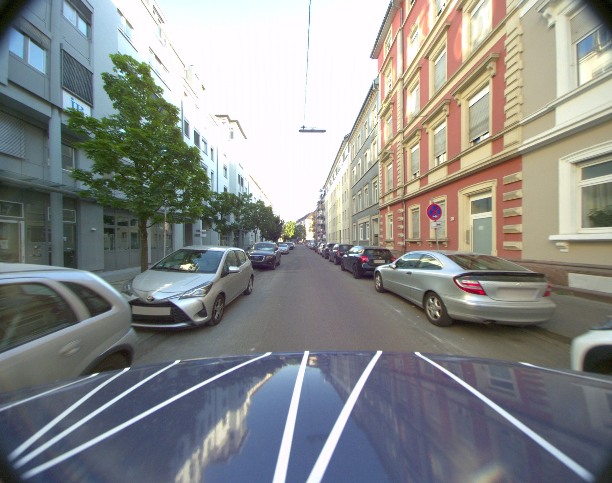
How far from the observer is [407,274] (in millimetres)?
5339

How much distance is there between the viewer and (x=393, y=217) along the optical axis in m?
15.2

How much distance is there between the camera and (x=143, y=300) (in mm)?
3490

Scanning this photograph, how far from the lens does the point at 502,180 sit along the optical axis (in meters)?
7.15

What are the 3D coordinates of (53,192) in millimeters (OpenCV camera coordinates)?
(-9143, -1862, 7738)

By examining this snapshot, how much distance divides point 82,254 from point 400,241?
55.7 feet

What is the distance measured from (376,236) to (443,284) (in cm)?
1677

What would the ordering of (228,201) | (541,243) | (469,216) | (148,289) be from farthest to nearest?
(228,201) → (469,216) → (541,243) → (148,289)

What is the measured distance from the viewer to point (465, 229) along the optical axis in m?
8.84

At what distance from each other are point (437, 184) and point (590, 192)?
5092 millimetres

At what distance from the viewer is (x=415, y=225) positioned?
12905 mm

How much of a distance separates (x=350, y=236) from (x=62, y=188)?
84.0 ft

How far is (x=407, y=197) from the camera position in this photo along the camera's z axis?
13063mm

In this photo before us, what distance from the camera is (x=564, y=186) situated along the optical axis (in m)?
5.48

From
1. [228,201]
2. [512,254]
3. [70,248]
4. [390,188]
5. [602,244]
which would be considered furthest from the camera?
[390,188]

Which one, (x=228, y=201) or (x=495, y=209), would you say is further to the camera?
(x=228, y=201)

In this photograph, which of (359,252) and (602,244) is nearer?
(602,244)

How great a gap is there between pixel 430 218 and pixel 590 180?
3.66 metres

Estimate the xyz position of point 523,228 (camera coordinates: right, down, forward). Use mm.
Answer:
(6525, -461, 6482)

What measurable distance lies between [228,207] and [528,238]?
16.2 meters

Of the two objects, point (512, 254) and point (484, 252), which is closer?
point (512, 254)

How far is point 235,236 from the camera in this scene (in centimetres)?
3304

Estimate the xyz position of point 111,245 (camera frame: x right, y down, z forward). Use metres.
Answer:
(-10.45, 0.09, 11.46)
